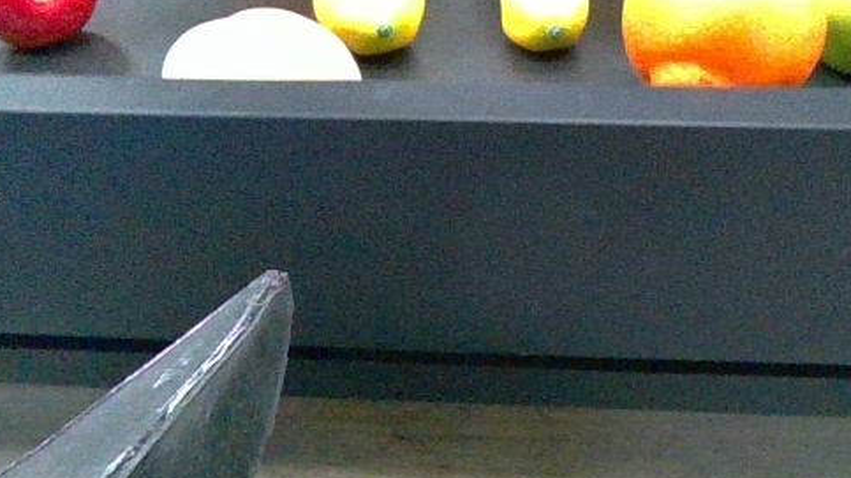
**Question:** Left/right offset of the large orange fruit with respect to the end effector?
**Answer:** 3.0 in right

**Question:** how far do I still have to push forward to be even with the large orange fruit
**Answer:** 7.8 in

